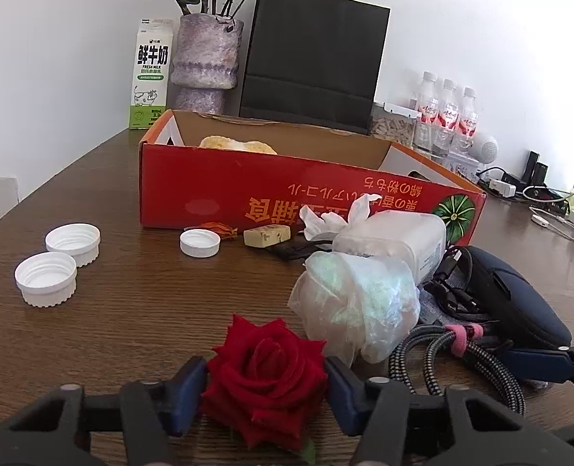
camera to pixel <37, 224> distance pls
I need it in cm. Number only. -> 26.6
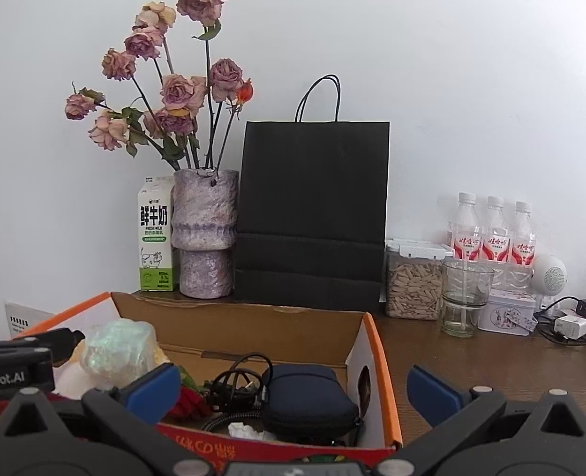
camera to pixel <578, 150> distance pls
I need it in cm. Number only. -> 54.6
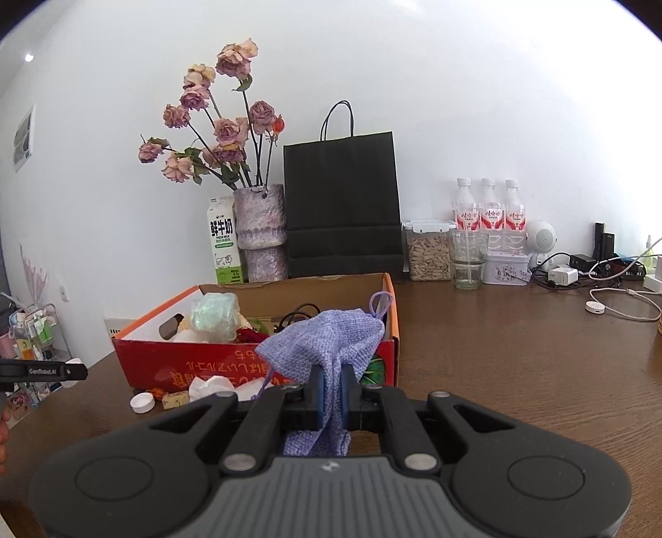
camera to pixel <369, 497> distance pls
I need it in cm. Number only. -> 4.6
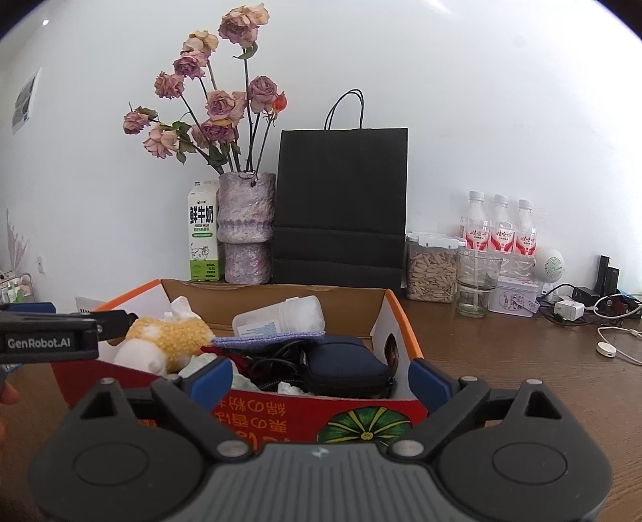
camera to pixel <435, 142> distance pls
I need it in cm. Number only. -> 56.0
